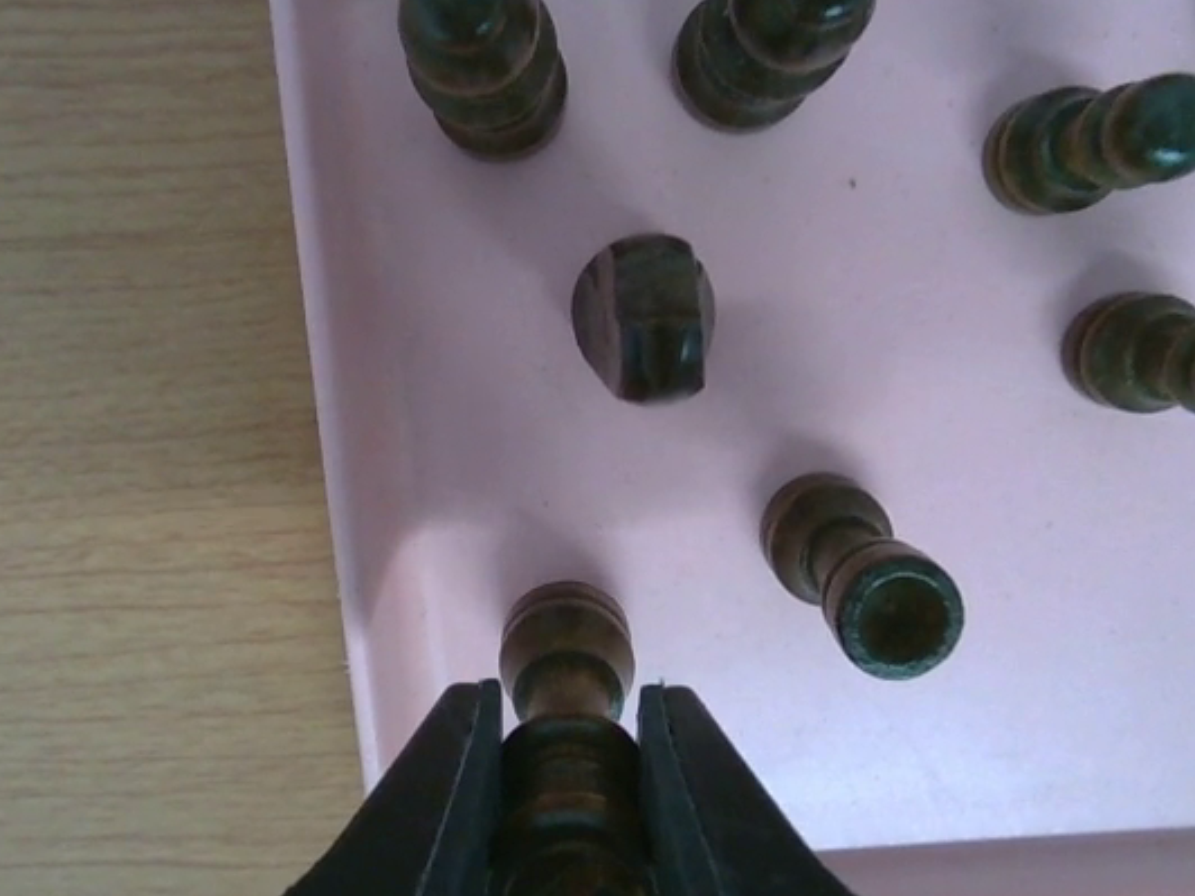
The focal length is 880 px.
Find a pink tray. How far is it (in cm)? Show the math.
Pixel: (1110, 697)
Edge pixels: (322, 417), (1191, 417)
Apparent span = 1191 − 322 = 869 px
True span ≈ 11.5 cm
Depth = focal length × true span ÷ apparent span = 880 × 11.5 ÷ 869 = 11.6 cm
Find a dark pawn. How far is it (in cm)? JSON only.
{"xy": [782, 14], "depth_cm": 7.3}
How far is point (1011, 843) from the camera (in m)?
0.129
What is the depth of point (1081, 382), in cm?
11.5
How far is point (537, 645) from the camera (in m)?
0.108
